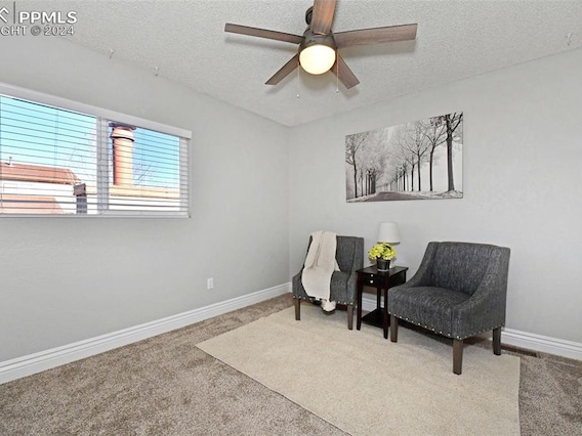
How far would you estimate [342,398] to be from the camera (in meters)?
1.84

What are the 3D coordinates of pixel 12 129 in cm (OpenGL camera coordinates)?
(-195, 62, -192)

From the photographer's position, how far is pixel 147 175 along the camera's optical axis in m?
2.69

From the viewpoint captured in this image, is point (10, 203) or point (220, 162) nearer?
point (10, 203)

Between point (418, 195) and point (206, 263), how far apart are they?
2.45m

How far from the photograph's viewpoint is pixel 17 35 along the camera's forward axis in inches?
76.5

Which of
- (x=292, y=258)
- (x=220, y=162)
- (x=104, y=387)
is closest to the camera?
(x=104, y=387)

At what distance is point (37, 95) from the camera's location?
2.00 metres

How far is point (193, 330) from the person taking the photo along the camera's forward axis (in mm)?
2866

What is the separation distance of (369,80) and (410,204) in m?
1.38

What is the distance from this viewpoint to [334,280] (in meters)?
3.05

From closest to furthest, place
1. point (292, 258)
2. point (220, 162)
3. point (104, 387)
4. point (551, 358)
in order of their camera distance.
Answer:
point (104, 387) → point (551, 358) → point (220, 162) → point (292, 258)

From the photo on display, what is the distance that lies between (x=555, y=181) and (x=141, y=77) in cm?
374

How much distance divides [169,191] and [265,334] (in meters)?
1.71

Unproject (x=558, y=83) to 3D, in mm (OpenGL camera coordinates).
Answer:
(2214, 1118, -2510)

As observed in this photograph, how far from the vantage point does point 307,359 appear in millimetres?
2322

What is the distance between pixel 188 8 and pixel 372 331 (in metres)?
3.10

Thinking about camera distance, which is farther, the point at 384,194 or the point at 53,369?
the point at 384,194

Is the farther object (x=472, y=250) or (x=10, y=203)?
(x=472, y=250)

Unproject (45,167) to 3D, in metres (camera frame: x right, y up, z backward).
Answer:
(-1.85, 0.38, -2.07)

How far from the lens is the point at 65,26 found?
2009 mm

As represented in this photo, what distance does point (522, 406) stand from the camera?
5.91 ft

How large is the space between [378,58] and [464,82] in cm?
102
